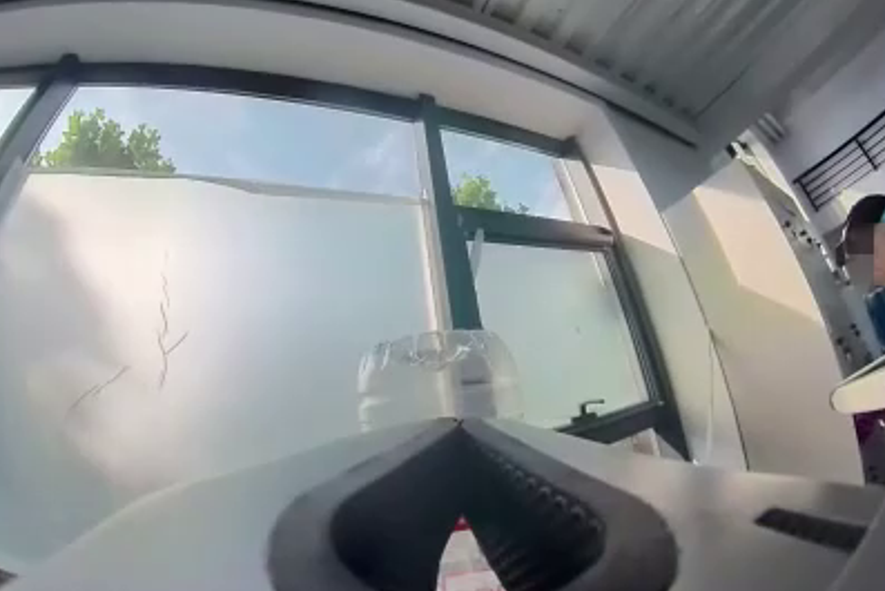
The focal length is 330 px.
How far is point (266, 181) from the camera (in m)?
1.07
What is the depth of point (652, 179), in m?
1.52
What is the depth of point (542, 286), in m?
1.28
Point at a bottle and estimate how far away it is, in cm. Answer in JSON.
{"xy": [438, 369], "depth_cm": 40.9}
